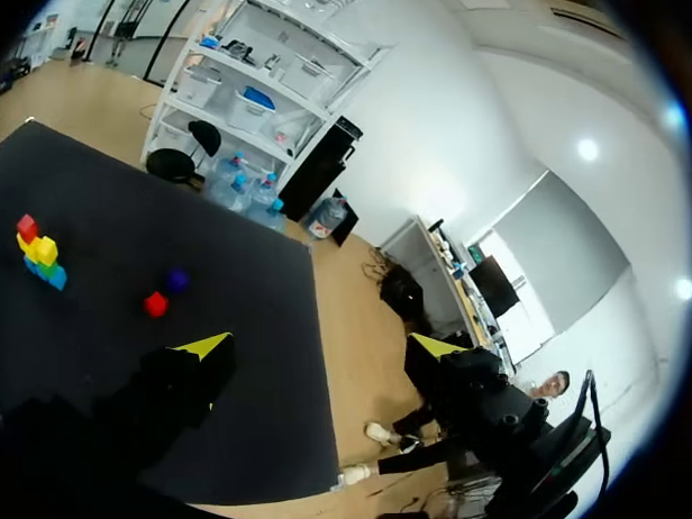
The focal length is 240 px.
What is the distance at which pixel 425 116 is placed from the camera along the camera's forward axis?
1.80m

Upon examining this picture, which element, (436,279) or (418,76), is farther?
(436,279)

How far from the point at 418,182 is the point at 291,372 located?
2325 millimetres

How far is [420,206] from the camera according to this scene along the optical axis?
2551 mm

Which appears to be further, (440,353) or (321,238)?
(321,238)

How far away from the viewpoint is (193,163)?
1119 mm

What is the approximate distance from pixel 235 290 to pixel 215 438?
0.31m

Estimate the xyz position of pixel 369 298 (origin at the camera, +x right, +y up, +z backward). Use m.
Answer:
(0.220, -0.367, -2.230)

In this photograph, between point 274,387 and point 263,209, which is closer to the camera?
point 274,387

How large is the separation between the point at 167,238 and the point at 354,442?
1.53m

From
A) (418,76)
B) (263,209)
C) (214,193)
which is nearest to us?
(214,193)

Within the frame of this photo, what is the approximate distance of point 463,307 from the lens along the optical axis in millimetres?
1859

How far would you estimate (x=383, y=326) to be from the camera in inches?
83.96

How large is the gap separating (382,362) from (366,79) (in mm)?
2078

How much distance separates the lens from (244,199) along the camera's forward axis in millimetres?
1259

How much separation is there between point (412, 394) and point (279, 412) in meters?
1.86

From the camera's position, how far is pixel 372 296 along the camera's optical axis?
90.84 inches

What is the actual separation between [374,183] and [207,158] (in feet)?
5.30

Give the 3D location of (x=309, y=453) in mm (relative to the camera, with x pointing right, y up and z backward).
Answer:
(-61, -371, -337)

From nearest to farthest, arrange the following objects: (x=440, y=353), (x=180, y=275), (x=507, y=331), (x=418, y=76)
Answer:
1. (x=440, y=353)
2. (x=180, y=275)
3. (x=418, y=76)
4. (x=507, y=331)

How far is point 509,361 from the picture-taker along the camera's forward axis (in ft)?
5.55

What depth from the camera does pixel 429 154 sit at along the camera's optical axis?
6.846ft

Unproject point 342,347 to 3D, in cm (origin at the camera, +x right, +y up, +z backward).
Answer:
(-2.2, -63.6, -163.2)
